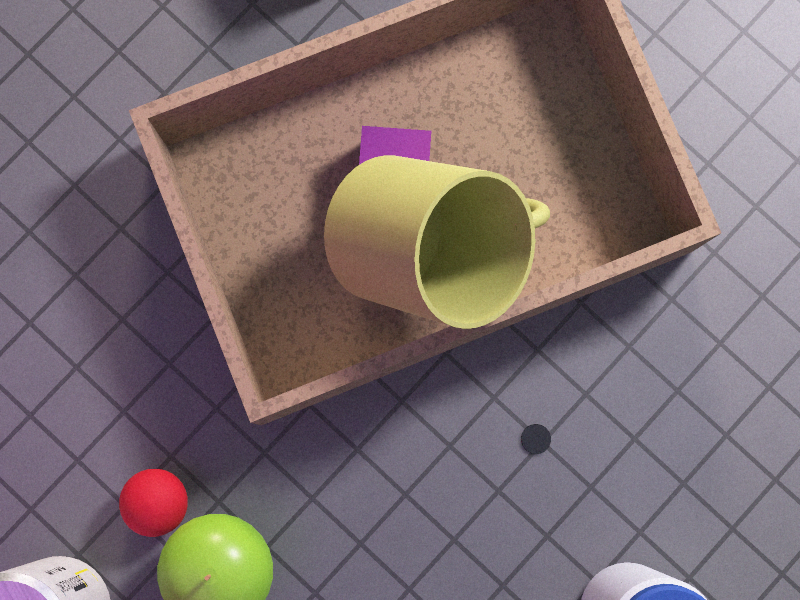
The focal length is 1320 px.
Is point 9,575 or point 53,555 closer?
point 9,575

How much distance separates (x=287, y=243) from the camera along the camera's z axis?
851 millimetres

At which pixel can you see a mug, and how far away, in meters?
[455,244], 0.807 meters

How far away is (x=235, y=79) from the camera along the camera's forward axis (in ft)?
2.590

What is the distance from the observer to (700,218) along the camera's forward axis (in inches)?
30.88

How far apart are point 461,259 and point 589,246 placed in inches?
4.01

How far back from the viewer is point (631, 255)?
30.75 inches

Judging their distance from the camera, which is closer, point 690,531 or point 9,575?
point 9,575

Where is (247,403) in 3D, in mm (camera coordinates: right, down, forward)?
(-89, 60, 767)

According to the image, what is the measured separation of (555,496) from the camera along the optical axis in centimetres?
83.8

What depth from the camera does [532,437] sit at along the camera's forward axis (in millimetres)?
840

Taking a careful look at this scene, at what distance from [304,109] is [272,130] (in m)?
0.025

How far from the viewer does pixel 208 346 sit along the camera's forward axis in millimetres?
846

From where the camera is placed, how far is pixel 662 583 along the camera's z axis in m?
0.723

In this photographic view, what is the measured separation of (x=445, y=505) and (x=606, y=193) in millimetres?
227

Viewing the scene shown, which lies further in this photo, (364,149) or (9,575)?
(364,149)

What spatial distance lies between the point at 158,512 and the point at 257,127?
0.255 meters

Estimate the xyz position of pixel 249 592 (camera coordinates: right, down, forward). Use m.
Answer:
(-0.088, 0.172, 0.774)
